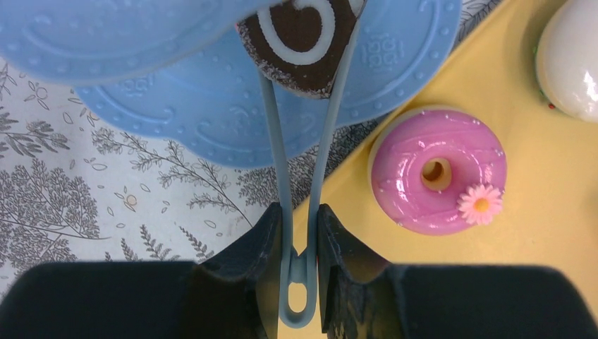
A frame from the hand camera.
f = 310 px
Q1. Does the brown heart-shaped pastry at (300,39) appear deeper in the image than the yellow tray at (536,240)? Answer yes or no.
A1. no

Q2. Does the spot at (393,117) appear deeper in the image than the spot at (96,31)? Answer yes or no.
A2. yes

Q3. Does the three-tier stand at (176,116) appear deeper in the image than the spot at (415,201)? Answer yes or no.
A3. yes

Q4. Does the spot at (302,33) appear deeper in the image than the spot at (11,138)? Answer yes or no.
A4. no

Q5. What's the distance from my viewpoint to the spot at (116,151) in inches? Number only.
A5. 8.1

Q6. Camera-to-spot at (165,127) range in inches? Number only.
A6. 7.1

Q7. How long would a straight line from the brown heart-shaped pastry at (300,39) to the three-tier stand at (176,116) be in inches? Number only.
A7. 4.3

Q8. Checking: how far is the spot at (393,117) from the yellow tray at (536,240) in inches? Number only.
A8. 4.5

